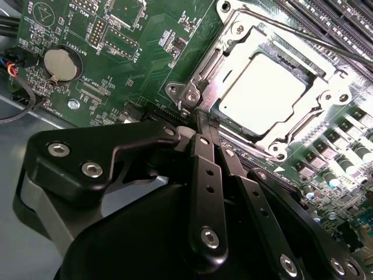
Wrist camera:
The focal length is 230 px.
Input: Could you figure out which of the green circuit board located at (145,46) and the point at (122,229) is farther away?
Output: The green circuit board located at (145,46), by depth.
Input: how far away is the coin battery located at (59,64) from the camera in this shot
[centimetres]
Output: About 13.9 centimetres from the camera.
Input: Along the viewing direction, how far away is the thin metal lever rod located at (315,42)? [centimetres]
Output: Somewhere near 12.9 centimetres.
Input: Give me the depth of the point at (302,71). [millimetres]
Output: About 137 millimetres from the camera.
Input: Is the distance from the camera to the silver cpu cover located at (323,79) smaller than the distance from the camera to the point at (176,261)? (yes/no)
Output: No
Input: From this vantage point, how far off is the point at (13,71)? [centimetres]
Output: Maybe 13.0 centimetres.
